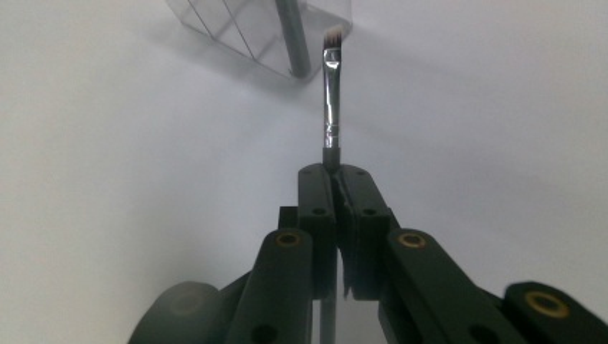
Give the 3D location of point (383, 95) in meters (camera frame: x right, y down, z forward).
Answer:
(0.048, -0.045, 0.187)

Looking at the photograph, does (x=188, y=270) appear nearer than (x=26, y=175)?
Yes

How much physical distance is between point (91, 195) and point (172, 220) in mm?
65

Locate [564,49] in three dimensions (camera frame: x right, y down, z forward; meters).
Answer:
(0.147, -0.069, 0.174)

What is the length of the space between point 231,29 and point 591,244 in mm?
219

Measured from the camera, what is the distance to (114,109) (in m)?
0.224

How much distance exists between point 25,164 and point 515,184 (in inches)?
12.44

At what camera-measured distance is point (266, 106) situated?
0.657 feet

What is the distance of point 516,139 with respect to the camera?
6.42 inches

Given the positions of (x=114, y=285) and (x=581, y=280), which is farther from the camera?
(x=114, y=285)

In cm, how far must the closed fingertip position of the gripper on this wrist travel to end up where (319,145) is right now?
7.5

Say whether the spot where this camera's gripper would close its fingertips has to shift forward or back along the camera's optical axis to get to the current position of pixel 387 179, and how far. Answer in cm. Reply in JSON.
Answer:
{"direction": "forward", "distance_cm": 5.7}

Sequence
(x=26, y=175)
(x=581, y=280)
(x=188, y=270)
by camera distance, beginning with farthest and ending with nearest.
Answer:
(x=26, y=175), (x=188, y=270), (x=581, y=280)

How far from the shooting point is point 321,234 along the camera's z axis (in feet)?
0.214

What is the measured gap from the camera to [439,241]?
0.155m

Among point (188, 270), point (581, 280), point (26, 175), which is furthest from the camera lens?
point (26, 175)

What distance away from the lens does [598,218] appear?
0.144 metres

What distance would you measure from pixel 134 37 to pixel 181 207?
0.498 ft

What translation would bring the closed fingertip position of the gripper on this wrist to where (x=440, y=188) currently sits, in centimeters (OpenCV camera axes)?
(6.3, 0.3, 5.0)

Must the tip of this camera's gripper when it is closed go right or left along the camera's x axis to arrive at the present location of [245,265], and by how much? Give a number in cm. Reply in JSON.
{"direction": "left", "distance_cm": 4.0}

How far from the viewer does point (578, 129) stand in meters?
0.159

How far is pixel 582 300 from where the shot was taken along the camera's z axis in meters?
0.135

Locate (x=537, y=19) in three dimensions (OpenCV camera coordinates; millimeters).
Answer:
(138, -90, 183)

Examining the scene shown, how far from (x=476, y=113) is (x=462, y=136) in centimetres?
1.6

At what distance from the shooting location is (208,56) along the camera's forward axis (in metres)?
0.223

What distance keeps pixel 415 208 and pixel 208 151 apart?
0.418ft
